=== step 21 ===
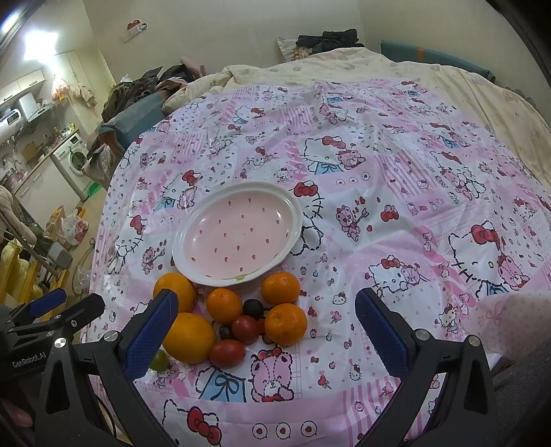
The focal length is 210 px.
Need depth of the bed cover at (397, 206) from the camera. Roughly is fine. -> Roughly 28 centimetres from the viewpoint.
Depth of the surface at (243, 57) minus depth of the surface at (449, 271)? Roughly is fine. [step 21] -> 102 centimetres farther.
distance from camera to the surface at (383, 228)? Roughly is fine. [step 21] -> The surface at (383, 228) sits about 27 centimetres away.
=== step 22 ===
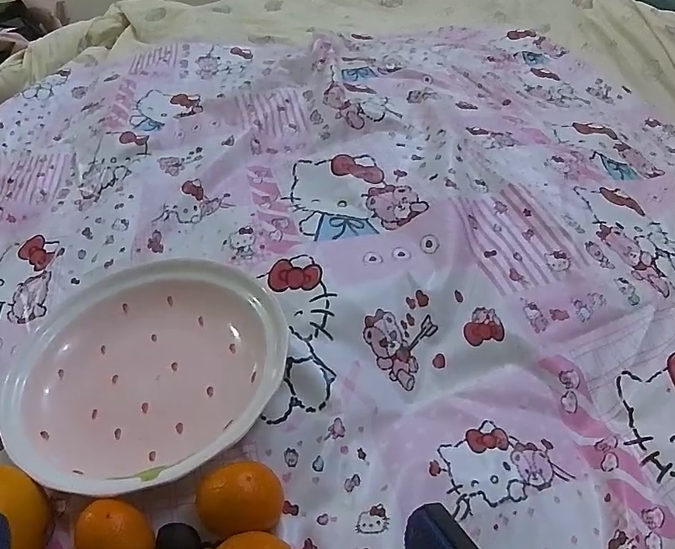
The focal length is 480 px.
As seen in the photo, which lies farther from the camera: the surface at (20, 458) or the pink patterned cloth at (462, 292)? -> The pink patterned cloth at (462, 292), I'd say.
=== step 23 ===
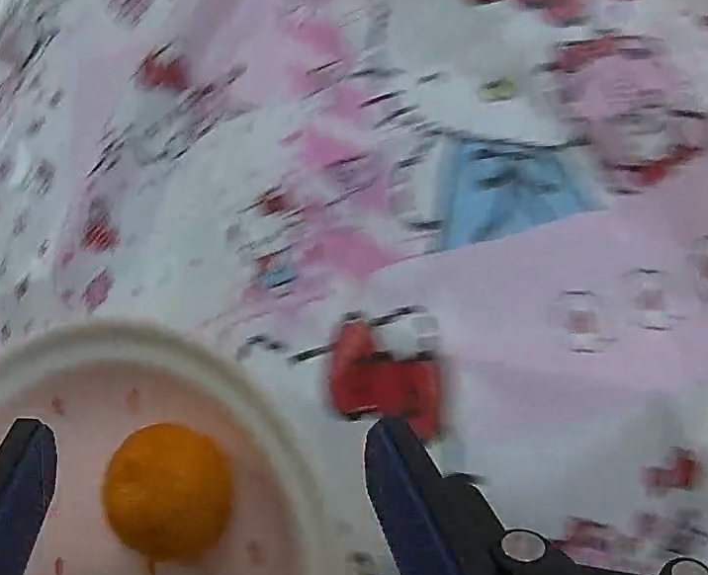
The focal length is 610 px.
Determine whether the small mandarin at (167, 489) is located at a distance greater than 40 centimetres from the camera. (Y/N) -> N
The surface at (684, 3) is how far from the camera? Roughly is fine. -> Roughly 17 centimetres.
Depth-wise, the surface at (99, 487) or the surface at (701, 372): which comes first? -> The closer one is the surface at (701, 372).
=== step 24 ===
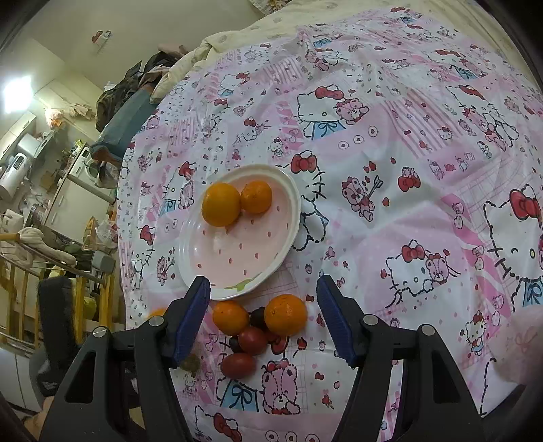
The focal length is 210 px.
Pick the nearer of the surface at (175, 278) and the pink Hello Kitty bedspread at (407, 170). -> The pink Hello Kitty bedspread at (407, 170).
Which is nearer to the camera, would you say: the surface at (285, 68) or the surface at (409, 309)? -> That's the surface at (409, 309).
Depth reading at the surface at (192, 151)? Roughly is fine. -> The depth is 45 centimetres.
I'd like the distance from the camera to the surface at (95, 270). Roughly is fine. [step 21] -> Roughly 36 centimetres from the viewpoint.
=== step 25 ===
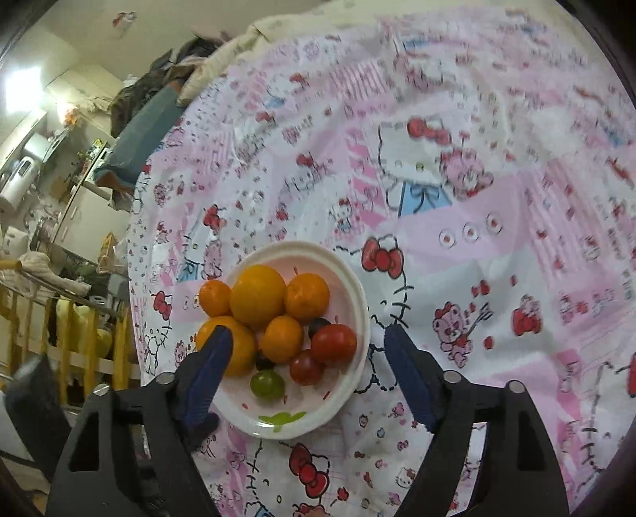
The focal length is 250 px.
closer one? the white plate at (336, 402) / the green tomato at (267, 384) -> The white plate, I think.
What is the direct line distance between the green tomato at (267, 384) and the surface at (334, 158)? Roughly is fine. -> The distance is about 26 centimetres.
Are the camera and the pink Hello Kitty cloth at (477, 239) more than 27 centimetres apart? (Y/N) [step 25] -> N
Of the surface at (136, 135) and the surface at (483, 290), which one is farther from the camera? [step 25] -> The surface at (136, 135) is further.
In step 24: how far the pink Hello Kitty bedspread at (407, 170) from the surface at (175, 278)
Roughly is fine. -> About 36 centimetres apart.
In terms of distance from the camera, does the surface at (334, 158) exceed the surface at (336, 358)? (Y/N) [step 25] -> Y
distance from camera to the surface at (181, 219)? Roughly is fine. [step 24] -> 35 centimetres from the camera.
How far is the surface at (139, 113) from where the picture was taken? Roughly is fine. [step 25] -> It's 47 centimetres away.
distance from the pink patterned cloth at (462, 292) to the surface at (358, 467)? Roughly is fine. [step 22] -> Straight line: 15 centimetres.
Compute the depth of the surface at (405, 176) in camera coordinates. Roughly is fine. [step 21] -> 30 centimetres, roughly.
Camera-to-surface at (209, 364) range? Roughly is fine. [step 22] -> 30 centimetres.
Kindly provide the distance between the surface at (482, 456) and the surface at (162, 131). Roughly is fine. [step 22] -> Around 51 centimetres, point to point.
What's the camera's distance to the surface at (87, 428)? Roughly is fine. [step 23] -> Estimated at 21 centimetres.
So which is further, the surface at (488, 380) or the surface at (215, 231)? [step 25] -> The surface at (215, 231) is more distant.
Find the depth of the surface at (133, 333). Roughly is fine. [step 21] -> About 6 centimetres from the camera.
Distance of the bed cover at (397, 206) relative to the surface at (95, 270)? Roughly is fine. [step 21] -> Around 62 centimetres.
